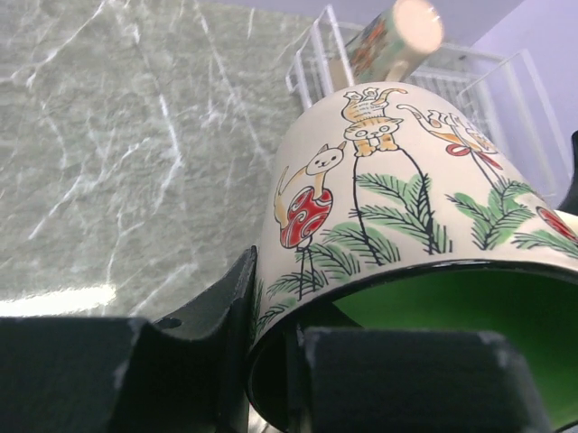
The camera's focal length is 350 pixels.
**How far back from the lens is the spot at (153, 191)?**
41.6 centimetres

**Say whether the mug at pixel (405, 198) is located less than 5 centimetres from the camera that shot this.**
nope

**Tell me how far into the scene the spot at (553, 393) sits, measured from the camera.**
10.5 centimetres

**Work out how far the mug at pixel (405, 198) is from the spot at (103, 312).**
36.8 centimetres

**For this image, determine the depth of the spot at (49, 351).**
3.2 centimetres

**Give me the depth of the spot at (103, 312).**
36.1 centimetres

